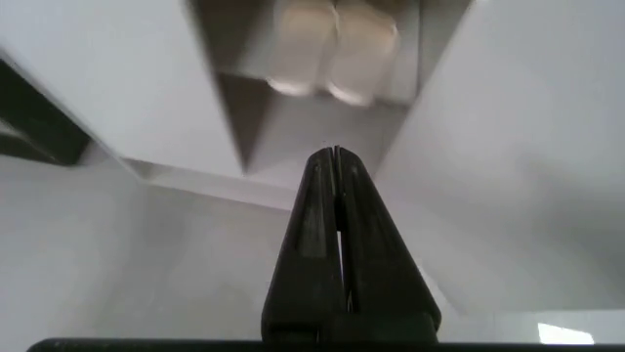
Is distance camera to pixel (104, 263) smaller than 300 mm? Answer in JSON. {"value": false}
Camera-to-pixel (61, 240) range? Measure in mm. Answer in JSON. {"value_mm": 802}
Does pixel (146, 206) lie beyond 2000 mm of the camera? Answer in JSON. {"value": false}
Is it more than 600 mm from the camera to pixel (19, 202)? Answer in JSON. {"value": true}
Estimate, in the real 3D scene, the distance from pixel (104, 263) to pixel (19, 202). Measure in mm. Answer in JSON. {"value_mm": 317}
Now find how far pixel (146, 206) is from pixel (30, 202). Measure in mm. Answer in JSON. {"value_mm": 317}
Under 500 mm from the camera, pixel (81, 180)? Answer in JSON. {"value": false}
